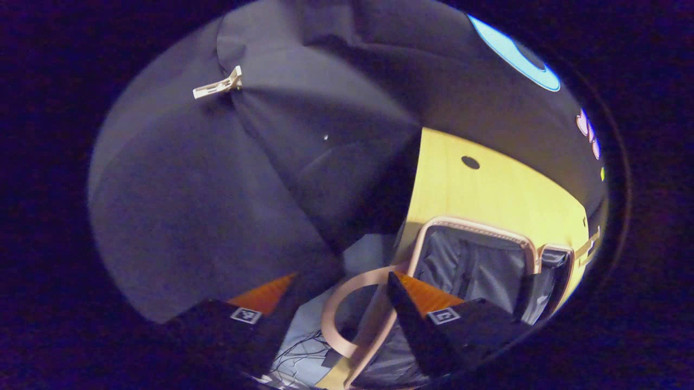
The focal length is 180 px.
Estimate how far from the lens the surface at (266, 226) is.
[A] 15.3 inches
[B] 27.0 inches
A
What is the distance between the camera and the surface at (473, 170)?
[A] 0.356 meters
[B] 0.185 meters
A
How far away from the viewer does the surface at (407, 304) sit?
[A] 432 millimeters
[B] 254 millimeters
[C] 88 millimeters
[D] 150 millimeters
C
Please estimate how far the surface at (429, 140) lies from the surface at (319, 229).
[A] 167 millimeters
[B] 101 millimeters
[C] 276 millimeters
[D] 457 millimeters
D
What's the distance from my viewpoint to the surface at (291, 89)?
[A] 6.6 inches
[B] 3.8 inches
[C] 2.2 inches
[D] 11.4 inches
D
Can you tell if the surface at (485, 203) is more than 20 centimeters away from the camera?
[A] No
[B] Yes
B
